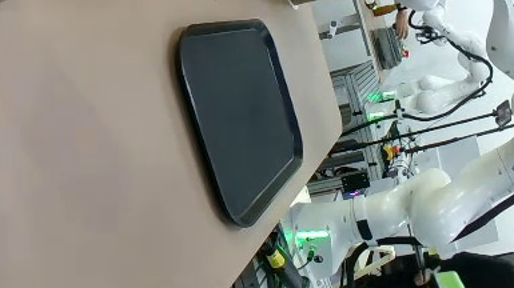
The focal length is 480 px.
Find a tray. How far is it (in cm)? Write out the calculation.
Location: (228, 68)
Edges: (214, 22), (269, 202)
Apparent size = √((269 - 214)² + (202 - 22)²) = 188 px
Actual size ≈ 27.9 cm
Distance = focal length · actual size / apparent size = 480 · 27.9 / 188 = 71.2 cm
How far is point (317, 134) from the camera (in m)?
1.110
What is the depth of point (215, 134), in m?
0.608
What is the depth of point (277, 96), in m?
0.902
